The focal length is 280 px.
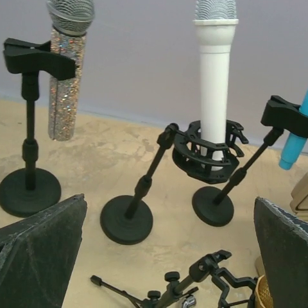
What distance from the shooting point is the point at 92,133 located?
72.5cm

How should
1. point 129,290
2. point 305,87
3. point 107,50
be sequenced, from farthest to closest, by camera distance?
point 305,87, point 107,50, point 129,290

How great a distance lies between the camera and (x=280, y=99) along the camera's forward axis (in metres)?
0.462

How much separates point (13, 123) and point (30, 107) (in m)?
0.303

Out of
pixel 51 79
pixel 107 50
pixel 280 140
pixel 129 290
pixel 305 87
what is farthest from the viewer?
pixel 280 140

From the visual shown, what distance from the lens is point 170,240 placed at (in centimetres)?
58.5

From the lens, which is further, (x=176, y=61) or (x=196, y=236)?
(x=176, y=61)

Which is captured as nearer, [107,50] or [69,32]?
[69,32]

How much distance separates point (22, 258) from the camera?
0.093 m

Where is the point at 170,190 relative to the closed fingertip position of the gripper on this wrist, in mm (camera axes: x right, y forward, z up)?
(32, 527, -63)

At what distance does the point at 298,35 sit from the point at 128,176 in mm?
545

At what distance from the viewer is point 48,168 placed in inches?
24.36

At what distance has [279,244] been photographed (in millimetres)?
102

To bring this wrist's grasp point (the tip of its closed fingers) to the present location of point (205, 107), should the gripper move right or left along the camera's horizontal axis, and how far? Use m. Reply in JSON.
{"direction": "right", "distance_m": 0.054}

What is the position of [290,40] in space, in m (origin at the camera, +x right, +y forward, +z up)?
(0.343, 0.658, 0.286)

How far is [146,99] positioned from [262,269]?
20.48 inches

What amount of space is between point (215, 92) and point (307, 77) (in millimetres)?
574

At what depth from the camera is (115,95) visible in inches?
30.11

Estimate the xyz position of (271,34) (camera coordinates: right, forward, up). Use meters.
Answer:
(0.285, 0.643, 0.292)

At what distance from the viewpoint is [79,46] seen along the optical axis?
1.132 ft

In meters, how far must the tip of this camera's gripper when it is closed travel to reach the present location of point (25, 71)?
0.295

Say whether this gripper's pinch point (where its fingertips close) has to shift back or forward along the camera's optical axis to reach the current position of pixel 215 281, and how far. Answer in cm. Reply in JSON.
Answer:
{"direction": "forward", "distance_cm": 12.4}

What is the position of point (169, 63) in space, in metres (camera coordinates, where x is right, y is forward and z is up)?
(0.041, 0.697, 0.229)

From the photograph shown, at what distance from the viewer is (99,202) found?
1.963ft

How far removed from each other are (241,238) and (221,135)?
0.389 meters

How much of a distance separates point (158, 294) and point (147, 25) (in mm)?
546

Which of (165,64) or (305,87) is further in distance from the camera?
(305,87)
